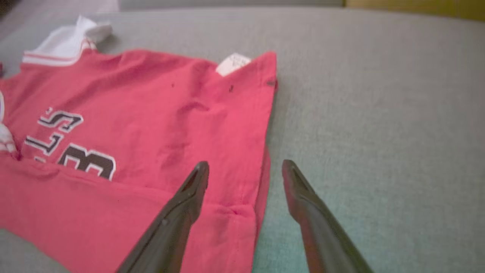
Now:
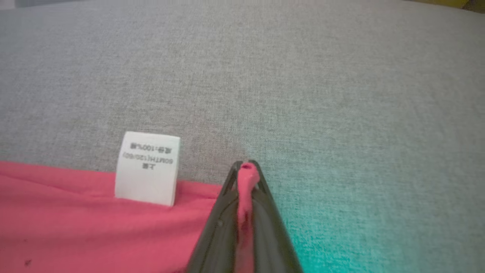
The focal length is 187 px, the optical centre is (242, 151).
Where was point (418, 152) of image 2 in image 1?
[430, 144]
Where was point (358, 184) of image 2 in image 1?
[379, 158]
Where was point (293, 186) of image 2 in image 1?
[333, 153]
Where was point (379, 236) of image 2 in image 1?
[388, 191]
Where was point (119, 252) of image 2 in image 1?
[228, 172]
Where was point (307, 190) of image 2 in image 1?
[343, 157]
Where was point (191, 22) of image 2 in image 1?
[270, 36]
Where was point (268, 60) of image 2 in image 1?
[325, 68]
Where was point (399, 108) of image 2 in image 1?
[423, 111]
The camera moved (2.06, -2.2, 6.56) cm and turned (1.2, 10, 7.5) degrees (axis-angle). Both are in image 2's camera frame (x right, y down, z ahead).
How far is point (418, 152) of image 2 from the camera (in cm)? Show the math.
Same point in image 1: (430, 144)
Lens distortion: too large to triangulate
Estimated depth ~ 10.8 cm
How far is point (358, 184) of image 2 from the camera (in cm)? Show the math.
Same point in image 1: (379, 158)
Lens distortion: small
Corrected for the turn = (379, 158) rotated by (-1.2, -10, -7.5) degrees = (334, 147)
Disparity in y = 147 - 184 = -37 px
Pixels from centre = 147 - 151 = -4 px
Depth = (focal length * move down - pixels from centre * move ahead) / disparity = (187 * (-2.2) - (-4) * 6.56) / (-37) = (-411.4 - (-26.24)) / (-37) = -385.16 / (-37) = 10.4 cm
